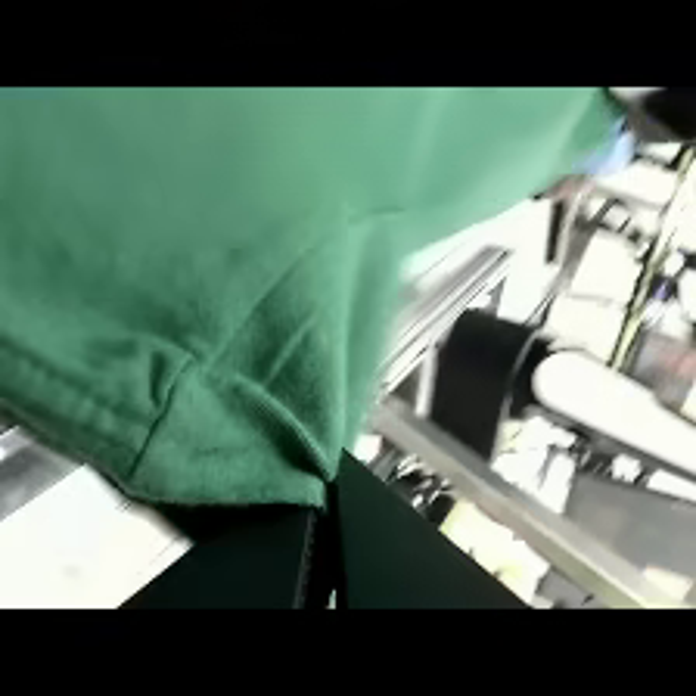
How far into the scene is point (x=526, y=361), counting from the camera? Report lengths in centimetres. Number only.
65.6
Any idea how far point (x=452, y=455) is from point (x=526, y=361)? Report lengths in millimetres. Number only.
187
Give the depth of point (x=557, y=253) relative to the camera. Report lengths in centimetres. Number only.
105.0
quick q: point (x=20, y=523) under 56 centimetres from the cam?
Yes.
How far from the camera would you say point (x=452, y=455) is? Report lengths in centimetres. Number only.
50.6
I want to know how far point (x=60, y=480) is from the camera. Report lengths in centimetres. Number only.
32.5
